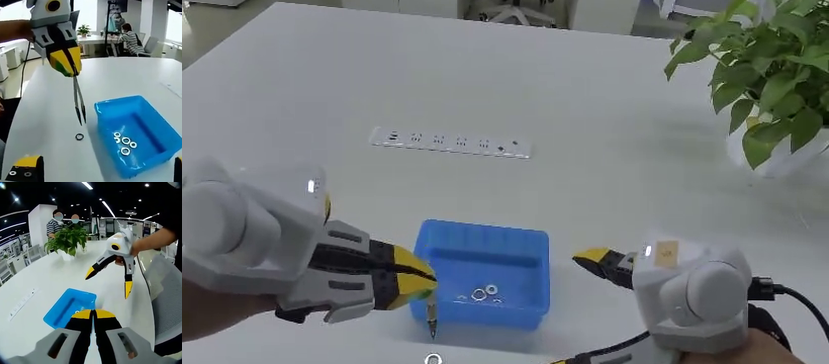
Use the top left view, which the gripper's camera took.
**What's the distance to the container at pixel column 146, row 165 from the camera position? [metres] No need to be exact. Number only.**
0.13

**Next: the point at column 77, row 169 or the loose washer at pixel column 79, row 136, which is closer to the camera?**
point at column 77, row 169

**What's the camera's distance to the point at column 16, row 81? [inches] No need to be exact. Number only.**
100

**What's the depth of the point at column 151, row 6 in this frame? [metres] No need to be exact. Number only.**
3.00

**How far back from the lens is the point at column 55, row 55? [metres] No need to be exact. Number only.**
0.17

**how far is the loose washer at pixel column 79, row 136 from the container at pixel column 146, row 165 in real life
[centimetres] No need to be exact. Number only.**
15

